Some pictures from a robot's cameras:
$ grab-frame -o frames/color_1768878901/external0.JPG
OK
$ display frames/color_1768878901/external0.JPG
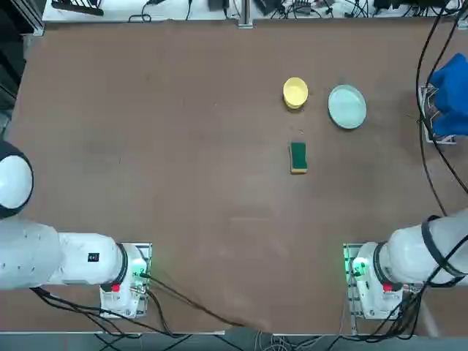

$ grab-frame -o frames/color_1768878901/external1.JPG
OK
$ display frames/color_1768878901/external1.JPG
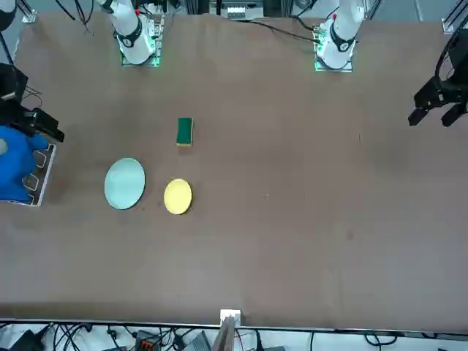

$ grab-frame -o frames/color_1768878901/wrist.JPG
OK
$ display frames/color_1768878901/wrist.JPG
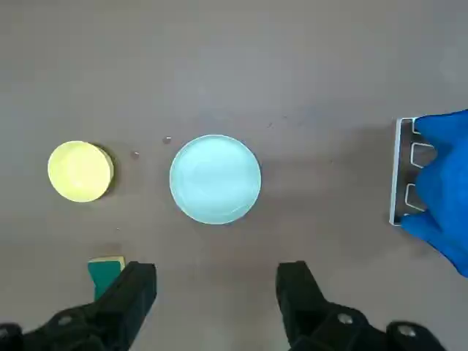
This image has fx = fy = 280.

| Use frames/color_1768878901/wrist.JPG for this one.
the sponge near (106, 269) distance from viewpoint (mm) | 593 |
